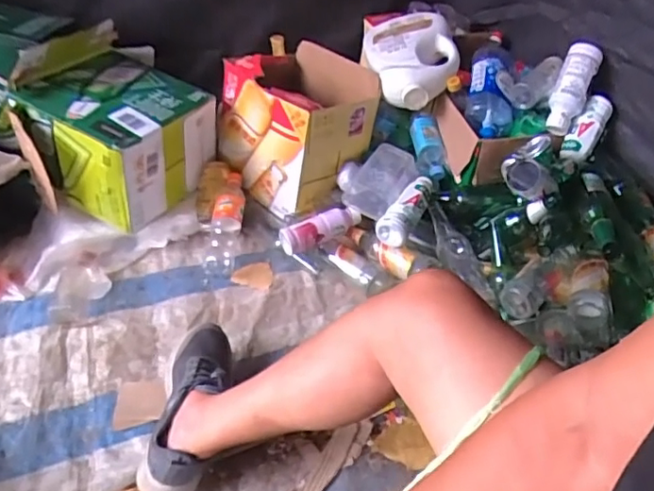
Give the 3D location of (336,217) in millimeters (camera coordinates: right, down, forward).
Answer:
(21, -57, 1160)

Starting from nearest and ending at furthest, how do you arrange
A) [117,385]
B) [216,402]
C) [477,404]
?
[477,404] → [216,402] → [117,385]

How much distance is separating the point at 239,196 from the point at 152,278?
23.8 centimetres

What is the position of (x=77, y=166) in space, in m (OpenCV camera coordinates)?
(-0.467, -0.150, 1.136)

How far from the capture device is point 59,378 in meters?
1.008

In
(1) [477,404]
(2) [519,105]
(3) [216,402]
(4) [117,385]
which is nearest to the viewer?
(1) [477,404]

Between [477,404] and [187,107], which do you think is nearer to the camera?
[477,404]

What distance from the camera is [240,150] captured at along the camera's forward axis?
1268 mm

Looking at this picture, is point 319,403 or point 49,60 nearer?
point 319,403

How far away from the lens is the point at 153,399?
3.188ft

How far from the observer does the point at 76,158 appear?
1.112m

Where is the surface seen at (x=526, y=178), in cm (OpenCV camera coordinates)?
(36.5, -12.2, 99.8)

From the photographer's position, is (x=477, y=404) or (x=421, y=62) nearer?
(x=477, y=404)

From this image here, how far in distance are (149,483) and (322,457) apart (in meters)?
0.251

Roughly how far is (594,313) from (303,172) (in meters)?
0.609

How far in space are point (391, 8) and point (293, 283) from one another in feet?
2.755

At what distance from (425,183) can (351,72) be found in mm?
319

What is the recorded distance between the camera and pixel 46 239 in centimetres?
124.7

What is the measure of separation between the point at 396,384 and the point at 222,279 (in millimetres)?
646

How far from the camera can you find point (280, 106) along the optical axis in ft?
3.642

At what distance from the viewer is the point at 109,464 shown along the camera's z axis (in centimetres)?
88.6

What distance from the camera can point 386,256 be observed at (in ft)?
3.581

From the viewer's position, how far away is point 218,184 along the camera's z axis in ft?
4.177
